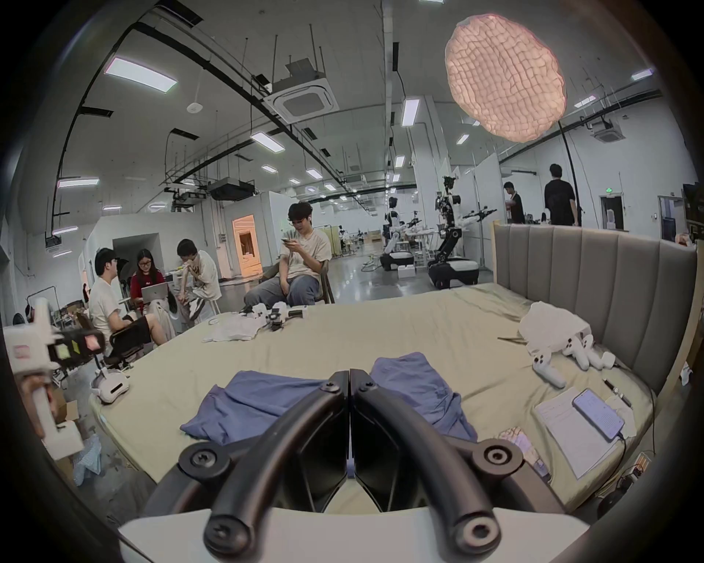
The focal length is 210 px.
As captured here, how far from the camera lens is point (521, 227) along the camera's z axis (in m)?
0.753

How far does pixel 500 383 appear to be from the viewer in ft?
1.286

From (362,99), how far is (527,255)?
6657mm

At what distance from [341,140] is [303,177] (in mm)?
2101

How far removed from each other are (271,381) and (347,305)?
685 mm

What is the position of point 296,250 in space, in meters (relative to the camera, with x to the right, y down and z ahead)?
(-0.465, -0.260, 1.671)

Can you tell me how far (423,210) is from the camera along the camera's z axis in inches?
220.53

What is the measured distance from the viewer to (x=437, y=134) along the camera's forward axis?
493.0cm

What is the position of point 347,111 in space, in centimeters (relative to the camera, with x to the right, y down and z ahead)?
(-14.5, -546.0, 522.9)

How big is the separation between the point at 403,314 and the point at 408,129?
658.3cm

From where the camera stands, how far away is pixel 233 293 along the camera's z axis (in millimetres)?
4993

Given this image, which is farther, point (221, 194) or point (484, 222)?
point (221, 194)

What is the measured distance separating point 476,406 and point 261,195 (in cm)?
802.4

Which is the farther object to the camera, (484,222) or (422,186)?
(422,186)

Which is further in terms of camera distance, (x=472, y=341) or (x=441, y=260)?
(x=441, y=260)

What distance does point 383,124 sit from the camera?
5937 mm

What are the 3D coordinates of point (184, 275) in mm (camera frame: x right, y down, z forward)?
(-1780, -70, 1749)

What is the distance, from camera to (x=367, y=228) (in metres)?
7.728

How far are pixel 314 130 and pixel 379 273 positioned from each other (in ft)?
19.218

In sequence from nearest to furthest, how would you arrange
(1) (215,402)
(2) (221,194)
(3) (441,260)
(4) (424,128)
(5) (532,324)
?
(1) (215,402), (5) (532,324), (3) (441,260), (4) (424,128), (2) (221,194)

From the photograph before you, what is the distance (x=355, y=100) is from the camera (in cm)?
473.7

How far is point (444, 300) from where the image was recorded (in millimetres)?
1006

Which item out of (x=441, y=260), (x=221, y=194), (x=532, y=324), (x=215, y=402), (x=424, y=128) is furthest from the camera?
(x=221, y=194)
